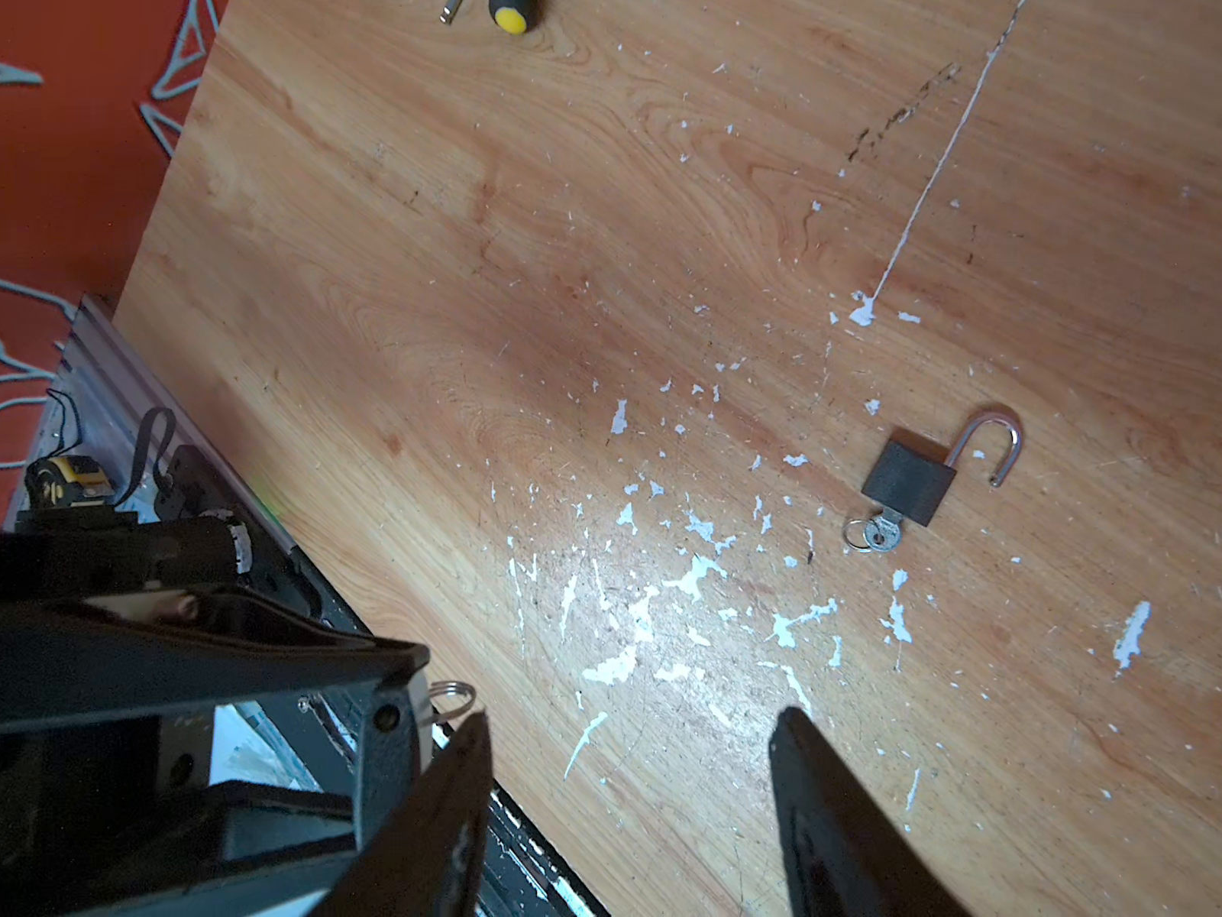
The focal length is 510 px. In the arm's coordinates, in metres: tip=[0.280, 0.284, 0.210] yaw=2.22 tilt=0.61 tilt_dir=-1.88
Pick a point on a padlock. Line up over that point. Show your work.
Padlock: at (909, 482)
Where the gripper would land: (766, 552)
Gap right in the picture ≈ 0.068 m
Gap up in the picture ≈ 0.037 m
Picture right, in the arm's axes = (cos(yaw), sin(yaw)) = (cos(2.22), sin(2.22)) = (-0.605, 0.797)
Picture up, in the arm's axes = (-sin(yaw), cos(yaw)) = (-0.797, -0.605)
Move = gap right × picture right + gap up × picture up = 0.068 × (-0.605, 0.797) + 0.037 × (-0.797, -0.605) = (-0.071, 0.032) m
Target = tip + move = (0.280, 0.284) + (-0.071, 0.032) = (0.209, 0.316) m
Length of the move = √((-0.071)² + 0.032²) = 0.078 m
Lined up before the move (within 0.02 m)? 0.078 ≥ 0.02, so no
